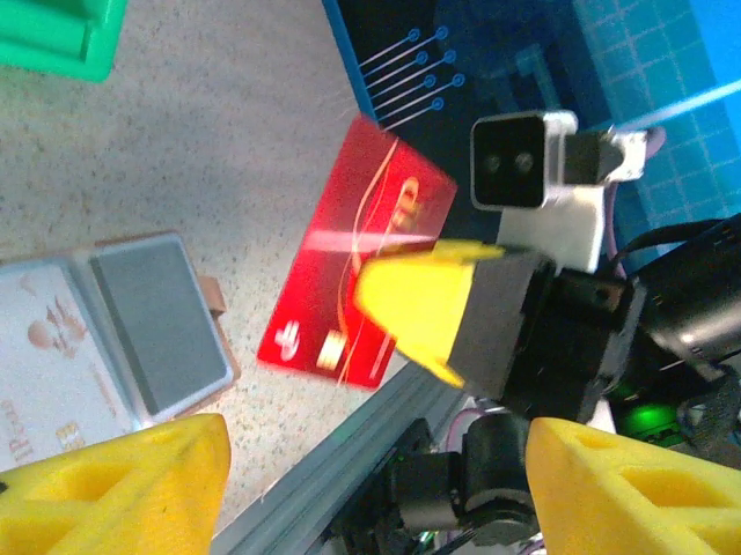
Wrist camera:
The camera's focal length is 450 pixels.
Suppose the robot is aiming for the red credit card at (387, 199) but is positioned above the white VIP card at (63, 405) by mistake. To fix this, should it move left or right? right
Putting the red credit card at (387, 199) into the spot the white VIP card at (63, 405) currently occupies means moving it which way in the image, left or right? left
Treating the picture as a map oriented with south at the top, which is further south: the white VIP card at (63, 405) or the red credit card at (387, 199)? the red credit card
